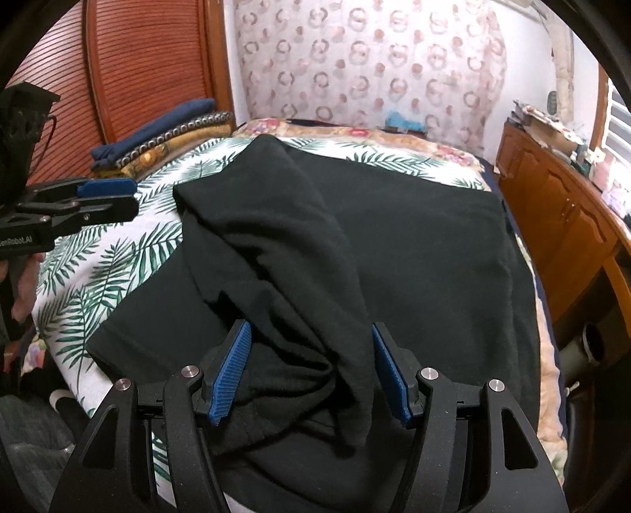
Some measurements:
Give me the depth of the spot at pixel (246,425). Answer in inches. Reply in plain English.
In camera coordinates, the spot at pixel (246,425) has a depth of 3.5 in.
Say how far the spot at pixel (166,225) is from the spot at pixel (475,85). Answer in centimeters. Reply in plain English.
distance from the spot at pixel (166,225) to the spot at pixel (475,85) is roughly 217.6 cm
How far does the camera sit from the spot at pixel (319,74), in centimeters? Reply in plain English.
Relative to the camera, the spot at pixel (319,74) sits at a depth of 158.5 cm.
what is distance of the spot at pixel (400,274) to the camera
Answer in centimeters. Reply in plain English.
The spot at pixel (400,274) is at a depth of 15.8 cm.
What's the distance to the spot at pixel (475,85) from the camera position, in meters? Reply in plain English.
The spot at pixel (475,85) is at a depth of 1.164 m.
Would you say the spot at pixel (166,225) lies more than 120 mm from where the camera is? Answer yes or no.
Yes
